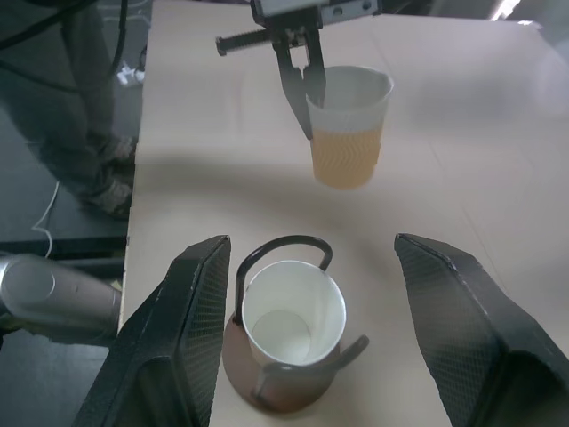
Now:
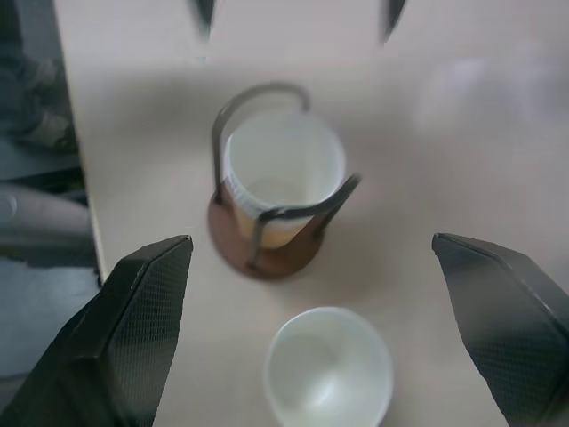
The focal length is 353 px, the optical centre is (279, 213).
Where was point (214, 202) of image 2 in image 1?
[232, 321]
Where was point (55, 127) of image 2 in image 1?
[119, 194]
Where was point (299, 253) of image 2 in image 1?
[305, 393]
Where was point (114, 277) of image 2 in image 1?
on the gripper
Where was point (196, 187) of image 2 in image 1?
hidden
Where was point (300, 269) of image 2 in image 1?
[304, 411]
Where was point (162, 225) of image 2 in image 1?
hidden
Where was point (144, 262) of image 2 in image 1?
on the gripper
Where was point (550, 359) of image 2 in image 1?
on the gripper
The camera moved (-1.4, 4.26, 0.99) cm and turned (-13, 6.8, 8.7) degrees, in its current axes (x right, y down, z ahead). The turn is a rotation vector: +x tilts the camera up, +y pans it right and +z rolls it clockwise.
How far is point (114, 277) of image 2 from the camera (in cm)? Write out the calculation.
Match in image 1: it moves with the camera, so can't triangulate
Depth by eye ≈ 7.1 cm
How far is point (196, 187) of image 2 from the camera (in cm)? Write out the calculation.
Match in image 1: hidden, so can't triangulate
Depth by eye ≈ 31.4 cm
